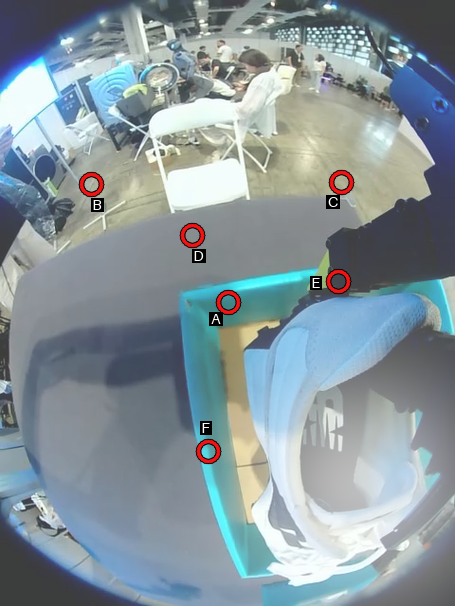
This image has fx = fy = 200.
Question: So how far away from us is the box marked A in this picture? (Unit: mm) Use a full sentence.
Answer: The camera's distance to the box marked A comes out to 172 mm.

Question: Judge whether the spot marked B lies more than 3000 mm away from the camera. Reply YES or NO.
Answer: NO

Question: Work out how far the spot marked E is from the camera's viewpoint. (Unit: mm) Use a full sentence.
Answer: In this image, the depth of the spot marked E is roughly 86 mm.

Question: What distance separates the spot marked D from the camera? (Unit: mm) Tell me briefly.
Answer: The depth of the spot marked D is 336 mm.

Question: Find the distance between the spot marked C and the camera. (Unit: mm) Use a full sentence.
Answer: Looking through the camera, the spot marked C is about 1385 mm away.

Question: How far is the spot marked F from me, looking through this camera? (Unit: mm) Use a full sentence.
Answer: The distance from the camera to the spot marked F is 120 mm.

